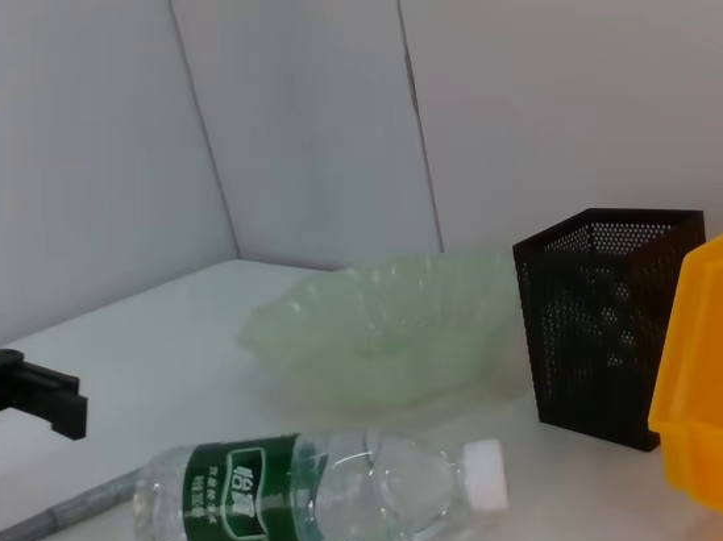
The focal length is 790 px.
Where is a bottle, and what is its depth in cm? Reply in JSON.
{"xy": [333, 494], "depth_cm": 36.6}
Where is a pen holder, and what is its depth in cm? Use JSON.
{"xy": [597, 275], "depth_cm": 39.7}
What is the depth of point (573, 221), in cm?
46.3
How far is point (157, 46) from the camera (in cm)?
94.8
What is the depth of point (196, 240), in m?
1.019
